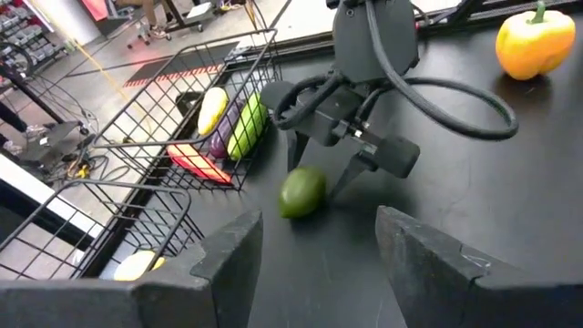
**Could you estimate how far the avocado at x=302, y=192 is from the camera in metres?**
0.353

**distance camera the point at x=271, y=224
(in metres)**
0.380

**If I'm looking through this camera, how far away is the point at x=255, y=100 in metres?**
0.507

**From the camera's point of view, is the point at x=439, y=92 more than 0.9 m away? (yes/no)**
No

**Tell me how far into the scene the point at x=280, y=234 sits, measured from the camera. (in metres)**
0.366

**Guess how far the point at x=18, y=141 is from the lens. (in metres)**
2.968

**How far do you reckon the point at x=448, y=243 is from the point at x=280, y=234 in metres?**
0.305

